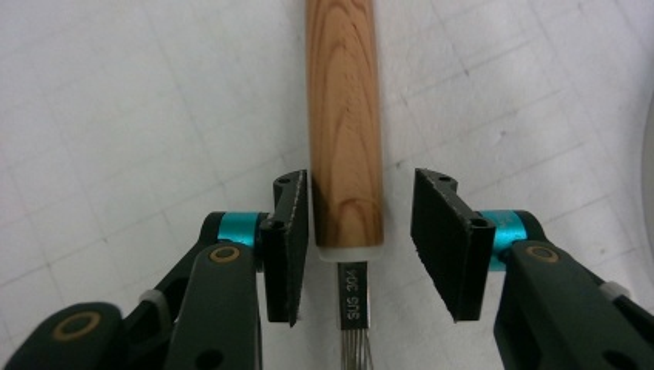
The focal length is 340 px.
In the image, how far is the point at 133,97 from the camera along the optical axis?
118mm

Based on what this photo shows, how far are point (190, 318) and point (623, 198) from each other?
0.424 ft

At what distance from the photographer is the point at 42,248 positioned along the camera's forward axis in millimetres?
119

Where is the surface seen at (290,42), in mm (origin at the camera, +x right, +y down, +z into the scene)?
(-12, -49, 115)

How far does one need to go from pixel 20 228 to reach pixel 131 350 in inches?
4.02

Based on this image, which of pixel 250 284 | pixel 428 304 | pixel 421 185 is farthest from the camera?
pixel 428 304

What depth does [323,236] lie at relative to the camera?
0.09 metres

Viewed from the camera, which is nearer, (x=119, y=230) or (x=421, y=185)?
(x=421, y=185)

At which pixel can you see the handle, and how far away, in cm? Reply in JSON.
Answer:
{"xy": [344, 116], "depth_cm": 9.8}

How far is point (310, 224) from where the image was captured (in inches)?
3.89

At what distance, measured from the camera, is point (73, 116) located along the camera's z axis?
12.0 centimetres

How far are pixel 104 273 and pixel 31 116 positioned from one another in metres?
0.06

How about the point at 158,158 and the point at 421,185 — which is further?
the point at 158,158

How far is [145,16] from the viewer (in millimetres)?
119

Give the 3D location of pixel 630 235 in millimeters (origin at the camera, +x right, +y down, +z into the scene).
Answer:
(96, 16, 106)

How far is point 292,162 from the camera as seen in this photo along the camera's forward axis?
0.11 metres

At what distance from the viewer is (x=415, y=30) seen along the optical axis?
11.2 cm
